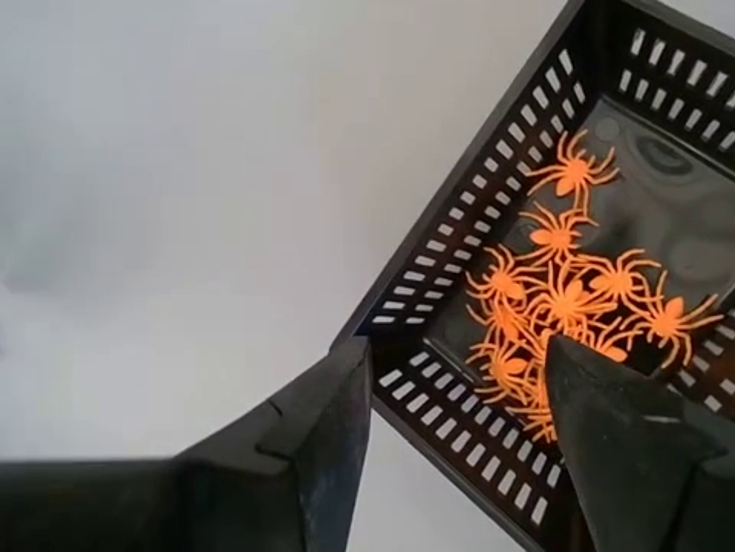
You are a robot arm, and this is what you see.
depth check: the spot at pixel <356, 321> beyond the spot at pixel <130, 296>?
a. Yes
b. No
b.
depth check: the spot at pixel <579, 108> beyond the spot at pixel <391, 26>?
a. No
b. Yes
a.
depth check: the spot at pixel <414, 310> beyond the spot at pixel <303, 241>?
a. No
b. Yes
a.
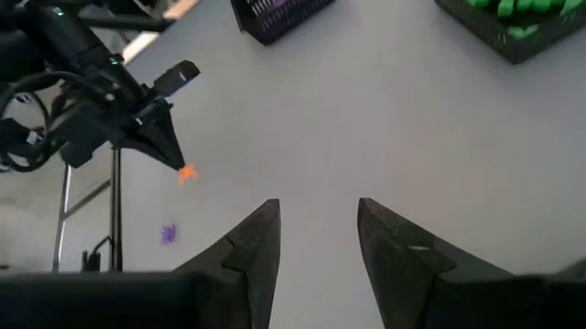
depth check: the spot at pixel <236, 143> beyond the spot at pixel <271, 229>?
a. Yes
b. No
a.
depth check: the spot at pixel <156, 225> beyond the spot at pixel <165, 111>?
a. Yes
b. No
a.
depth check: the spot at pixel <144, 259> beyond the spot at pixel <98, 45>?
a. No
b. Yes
b.
